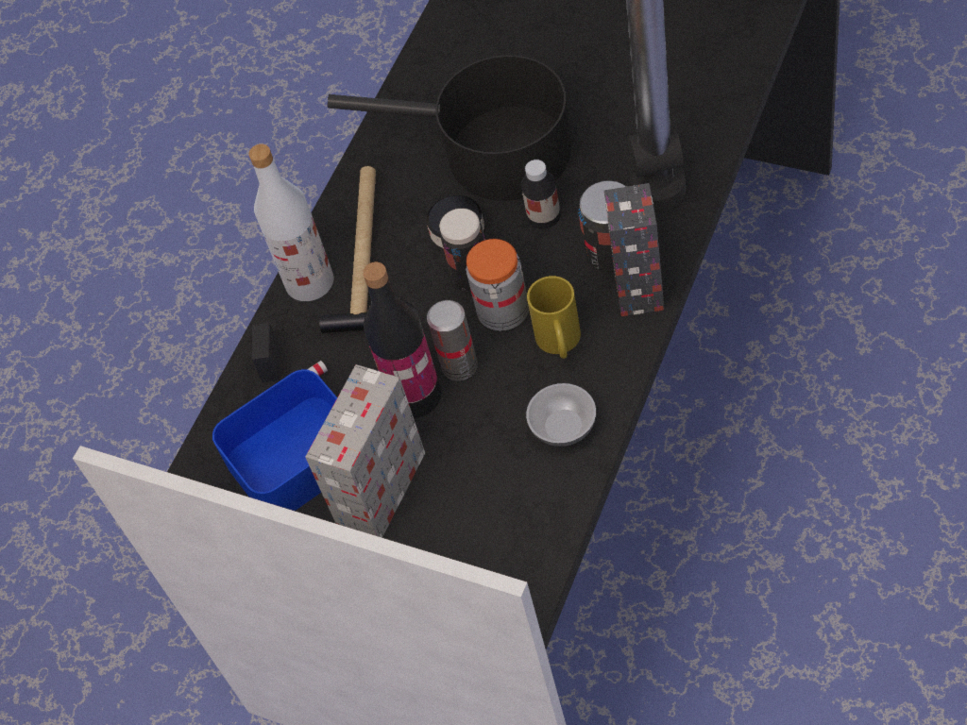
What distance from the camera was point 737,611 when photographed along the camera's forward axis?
2.85 meters

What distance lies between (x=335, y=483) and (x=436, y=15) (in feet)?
3.27

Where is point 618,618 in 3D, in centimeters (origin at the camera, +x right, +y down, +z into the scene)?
(23.4, 44.6, 287.1)

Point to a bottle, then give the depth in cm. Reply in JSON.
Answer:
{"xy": [399, 342], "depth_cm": 220.1}

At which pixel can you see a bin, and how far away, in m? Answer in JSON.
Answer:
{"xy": [277, 440], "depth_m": 2.364}

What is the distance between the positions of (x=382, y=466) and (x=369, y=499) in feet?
0.16

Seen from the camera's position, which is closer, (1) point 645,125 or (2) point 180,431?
(1) point 645,125

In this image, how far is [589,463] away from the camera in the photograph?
2.27 m

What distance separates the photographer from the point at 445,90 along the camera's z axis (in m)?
2.55

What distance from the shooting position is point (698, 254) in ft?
8.02

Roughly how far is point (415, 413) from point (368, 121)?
1.912ft

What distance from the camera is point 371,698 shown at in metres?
2.52

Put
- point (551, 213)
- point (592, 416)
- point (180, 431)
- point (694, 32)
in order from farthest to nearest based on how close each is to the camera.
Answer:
point (180, 431)
point (694, 32)
point (551, 213)
point (592, 416)

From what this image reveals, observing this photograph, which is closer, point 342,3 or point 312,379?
point 312,379

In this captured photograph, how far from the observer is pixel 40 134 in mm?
3722

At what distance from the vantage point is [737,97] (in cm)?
260.1

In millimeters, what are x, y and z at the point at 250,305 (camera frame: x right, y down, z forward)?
(-475, -117, 3367)

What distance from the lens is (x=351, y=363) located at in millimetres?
2423

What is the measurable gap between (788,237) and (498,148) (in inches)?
34.86
